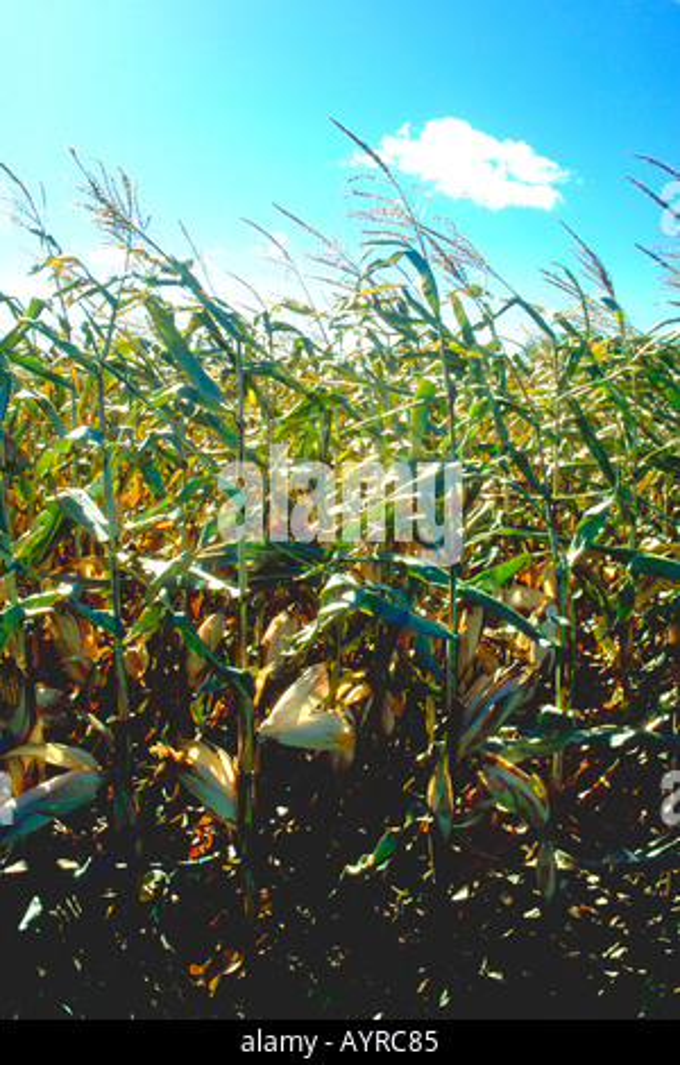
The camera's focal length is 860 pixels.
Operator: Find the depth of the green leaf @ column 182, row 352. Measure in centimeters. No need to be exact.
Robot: 196
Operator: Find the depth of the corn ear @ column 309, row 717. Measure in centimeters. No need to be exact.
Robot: 205
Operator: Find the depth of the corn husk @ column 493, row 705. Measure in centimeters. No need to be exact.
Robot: 209
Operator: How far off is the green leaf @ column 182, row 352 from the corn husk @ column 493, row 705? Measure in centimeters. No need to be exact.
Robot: 111
